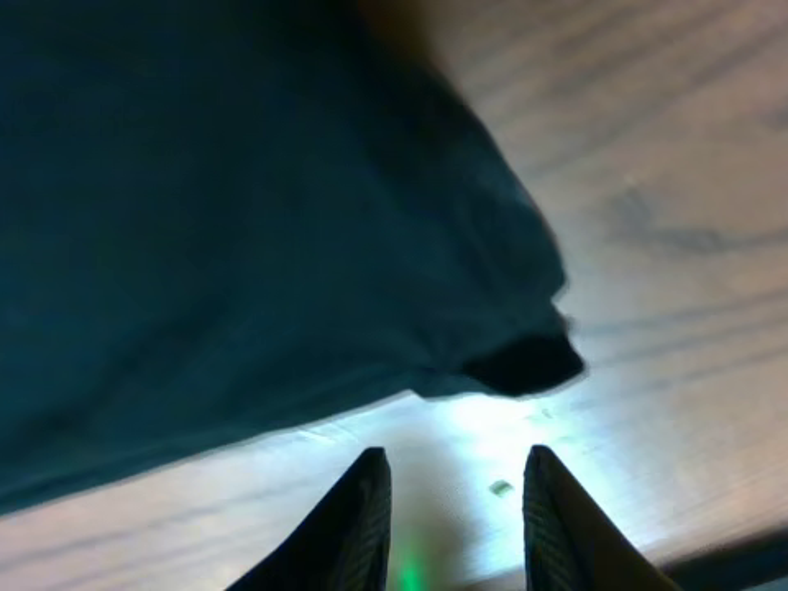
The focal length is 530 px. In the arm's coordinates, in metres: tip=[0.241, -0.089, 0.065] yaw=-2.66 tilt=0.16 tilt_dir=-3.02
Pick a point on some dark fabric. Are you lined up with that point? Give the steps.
Dark fabric: at (245, 248)
Going straight down, the gripper lands at: (419, 287)
Error right in the picture ≈ -0.050 m
Error up in the picture ≈ 0.015 m
Picture right, in the arm's axes = (cos(yaw), sin(yaw)) = (cos(-2.66), sin(-2.66)) = (-0.886, -0.463)
Picture up, in the arm's axes = (-sin(yaw), cos(yaw)) = (0.463, -0.886)
Move = error right × picture right + error up × picture up = -0.050 × (-0.886, -0.463) + 0.015 × (0.463, -0.886) = (0.051, 0.010) m
New position = tip + move = (0.241, -0.089) + (0.051, 0.010) = (0.292, -0.079) m
Distance to move = √(0.051² + 0.010²) = 0.052 m
Lined up (within 0.02 m)? 0.052 ≥ 0.02, so no
